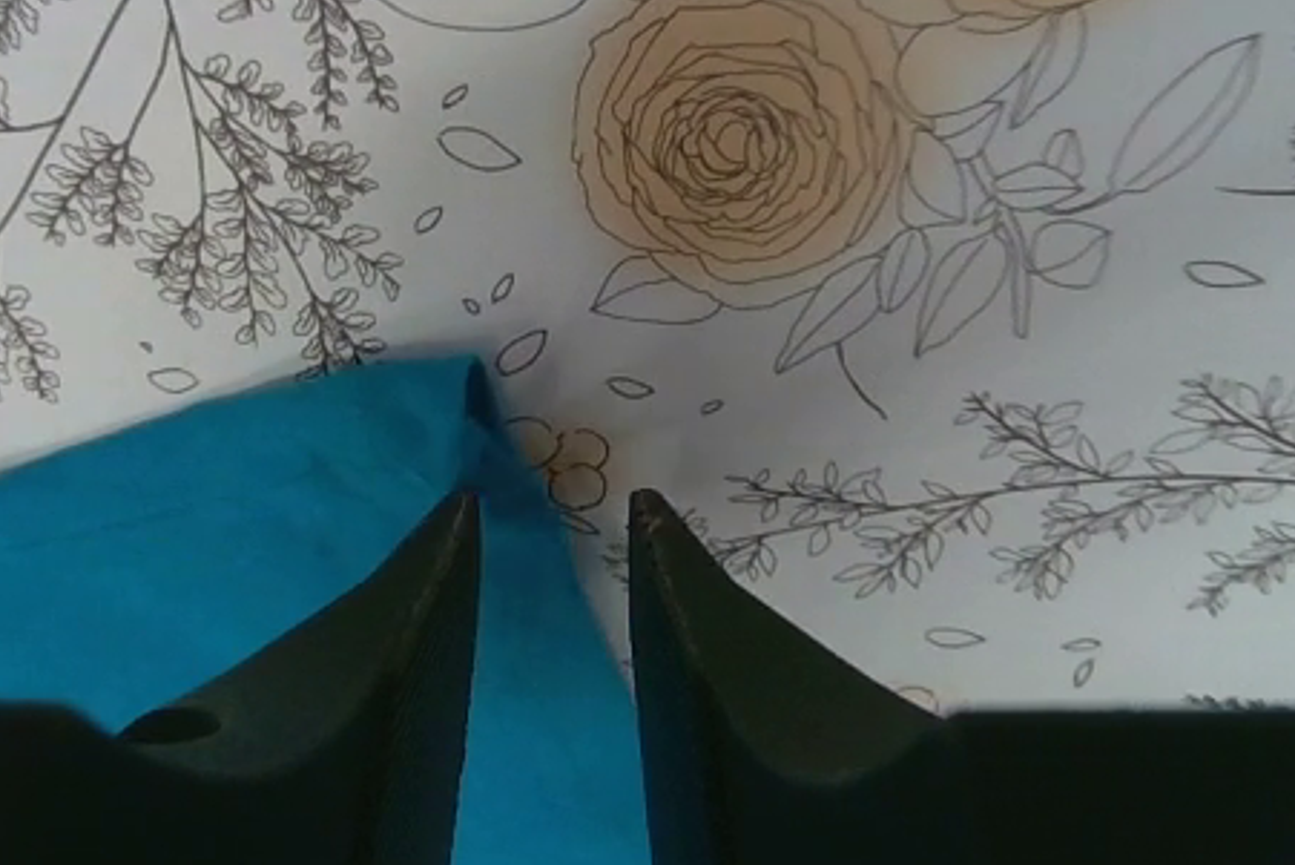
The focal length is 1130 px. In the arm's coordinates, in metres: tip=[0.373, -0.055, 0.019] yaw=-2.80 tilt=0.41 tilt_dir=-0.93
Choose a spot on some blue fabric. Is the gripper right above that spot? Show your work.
Blue fabric: at (104, 576)
Spot straight below the gripper: (559, 474)
Error right in the image ≈ -0.069 m
Error up in the image ≈ -0.021 m
Image right, in the arm's axes = (cos(yaw), sin(yaw)) = (cos(-2.80), sin(-2.80)) = (-0.942, -0.335)
Image up, in the arm's axes = (-sin(yaw), cos(yaw)) = (0.335, -0.942)
Move = error right × image right + error up × image up = -0.069 × (-0.942, -0.335) + (-0.021) × (0.335, -0.942) = (0.058, 0.043) m
New position = tip + move = (0.373, -0.055) + (0.058, 0.043) = (0.431, -0.012) m
Length of the move = √(0.058² + 0.043²) = 0.072 m
Lined up (within 0.02 m)? 0.072 ≥ 0.02, so no
